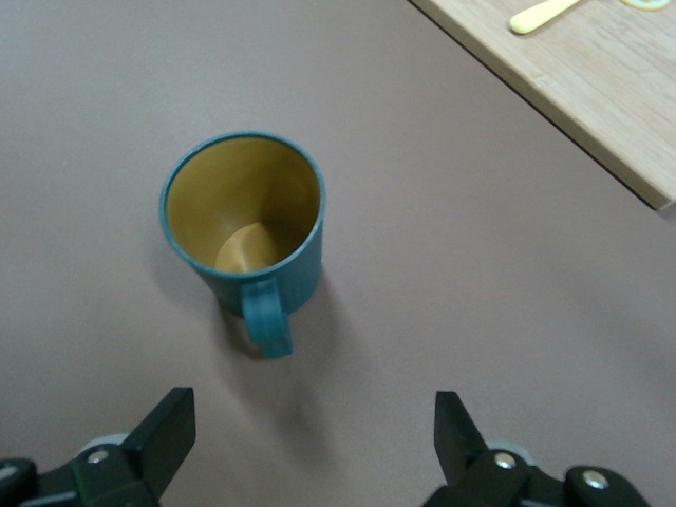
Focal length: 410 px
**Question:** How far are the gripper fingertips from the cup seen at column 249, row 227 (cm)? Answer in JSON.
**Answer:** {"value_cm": 16.7}

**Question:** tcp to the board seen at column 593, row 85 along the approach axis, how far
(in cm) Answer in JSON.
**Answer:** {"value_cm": 20.8}

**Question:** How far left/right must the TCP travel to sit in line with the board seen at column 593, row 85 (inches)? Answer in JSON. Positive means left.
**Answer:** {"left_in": -9.0}

